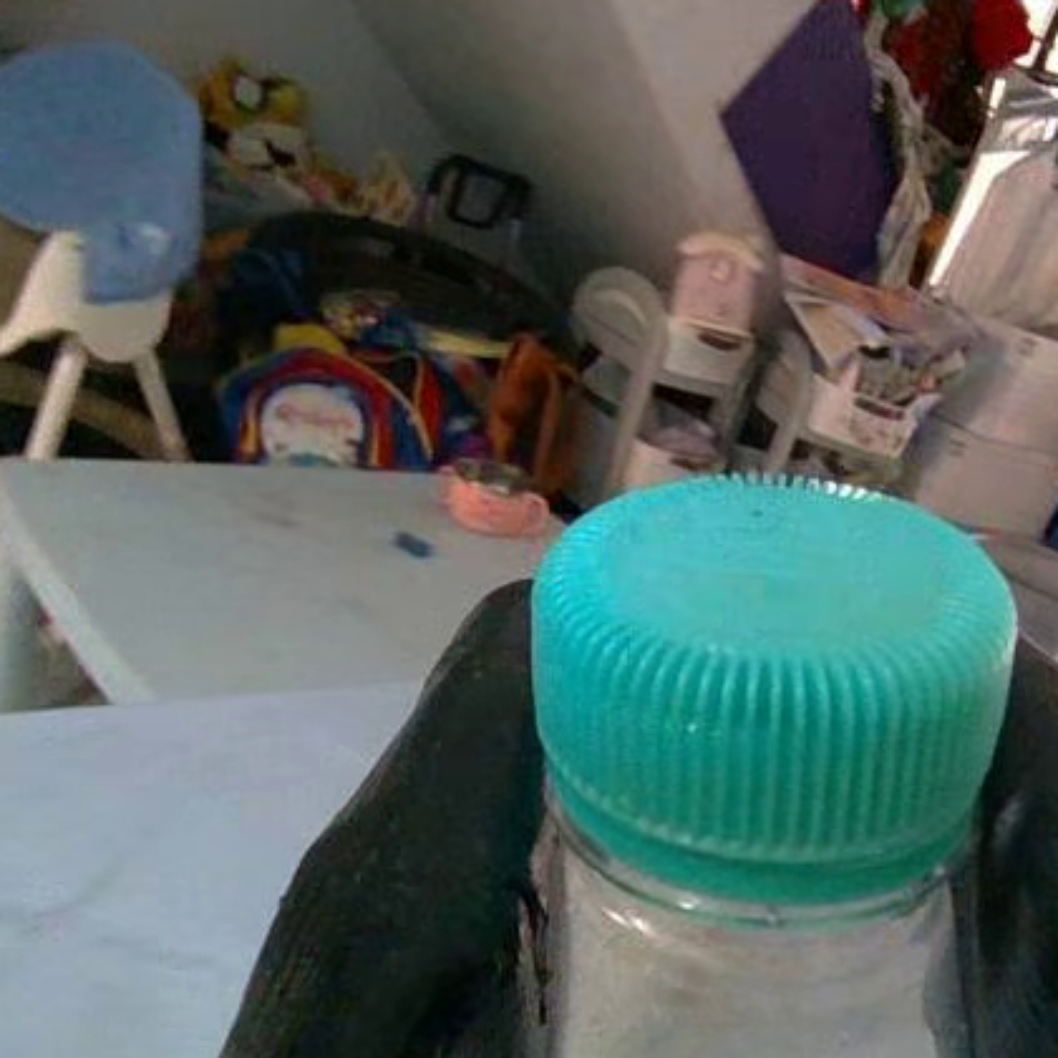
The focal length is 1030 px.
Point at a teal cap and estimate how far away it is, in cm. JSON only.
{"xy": [774, 658], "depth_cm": 6.1}
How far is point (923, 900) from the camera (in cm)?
6.8
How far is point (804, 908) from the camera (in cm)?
6.5
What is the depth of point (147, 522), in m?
1.039
